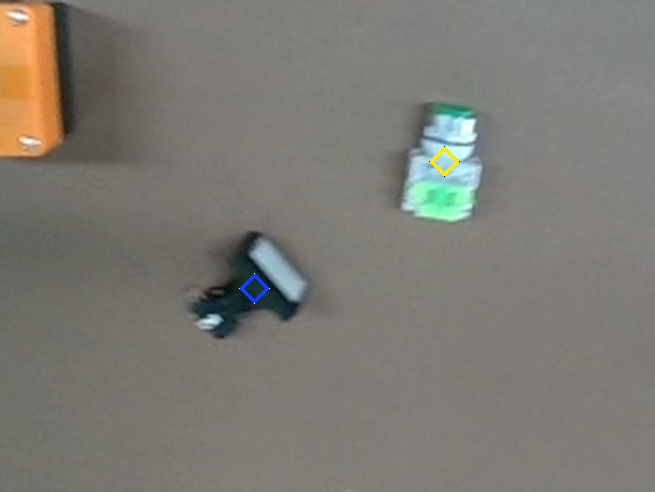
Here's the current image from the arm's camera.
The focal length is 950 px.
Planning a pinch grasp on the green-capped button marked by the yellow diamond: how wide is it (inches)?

~1.7 inches.

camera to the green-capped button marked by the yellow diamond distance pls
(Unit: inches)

~21.1 inches.

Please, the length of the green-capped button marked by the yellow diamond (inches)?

~2.6 inches.

